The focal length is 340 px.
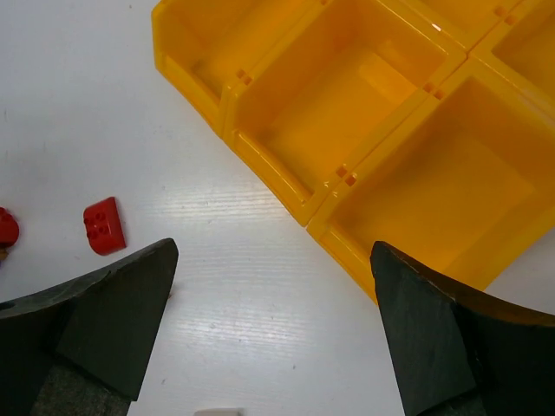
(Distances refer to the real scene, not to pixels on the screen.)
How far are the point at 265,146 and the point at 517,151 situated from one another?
22.2cm

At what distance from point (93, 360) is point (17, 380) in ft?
0.079

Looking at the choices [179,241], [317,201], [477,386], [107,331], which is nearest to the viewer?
[477,386]

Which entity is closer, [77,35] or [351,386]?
[351,386]

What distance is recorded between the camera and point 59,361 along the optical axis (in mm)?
75

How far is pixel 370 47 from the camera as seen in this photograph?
0.334 metres

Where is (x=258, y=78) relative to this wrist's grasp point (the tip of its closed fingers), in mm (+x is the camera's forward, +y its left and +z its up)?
(134, 16, 125)

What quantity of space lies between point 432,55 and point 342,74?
10.0 centimetres

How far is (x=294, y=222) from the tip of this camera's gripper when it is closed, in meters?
0.192

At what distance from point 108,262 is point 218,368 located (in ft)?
0.576

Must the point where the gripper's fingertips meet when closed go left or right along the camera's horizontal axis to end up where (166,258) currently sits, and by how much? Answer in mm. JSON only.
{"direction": "left", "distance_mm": 43}

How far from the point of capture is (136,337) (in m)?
0.112

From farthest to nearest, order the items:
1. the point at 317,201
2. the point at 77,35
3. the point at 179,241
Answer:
the point at 77,35
the point at 179,241
the point at 317,201

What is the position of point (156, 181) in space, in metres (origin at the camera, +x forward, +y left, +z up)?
(0.386, 0.145, 0.028)

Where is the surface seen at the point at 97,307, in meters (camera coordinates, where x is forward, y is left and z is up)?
(0.090, 0.050, -0.027)

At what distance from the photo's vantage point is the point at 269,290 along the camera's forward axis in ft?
1.118

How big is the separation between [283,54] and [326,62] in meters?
0.074

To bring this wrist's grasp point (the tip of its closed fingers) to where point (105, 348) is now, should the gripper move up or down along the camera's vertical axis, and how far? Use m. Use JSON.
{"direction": "down", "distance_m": 0.021}

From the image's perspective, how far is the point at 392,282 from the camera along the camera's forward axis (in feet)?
0.394

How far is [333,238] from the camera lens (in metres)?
0.286

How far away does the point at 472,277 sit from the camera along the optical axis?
23.3cm

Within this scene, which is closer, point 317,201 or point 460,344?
point 460,344

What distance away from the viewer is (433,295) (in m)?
0.087

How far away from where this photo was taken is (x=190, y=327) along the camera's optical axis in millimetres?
359

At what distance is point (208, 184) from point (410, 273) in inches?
11.59

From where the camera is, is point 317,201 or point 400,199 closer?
point 317,201

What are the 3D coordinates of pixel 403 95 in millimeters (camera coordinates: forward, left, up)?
(324, -114, 106)
